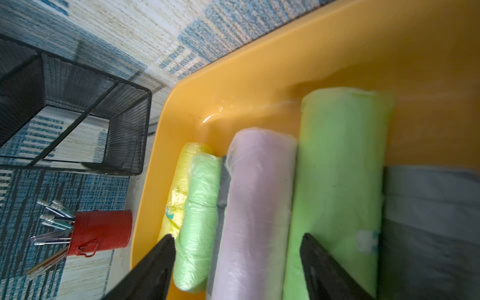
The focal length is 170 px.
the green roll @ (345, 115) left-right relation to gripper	Right.
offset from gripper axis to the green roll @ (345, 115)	6.3 cm to the right, 6.0 cm up.
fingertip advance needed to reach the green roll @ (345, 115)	3.4 cm.
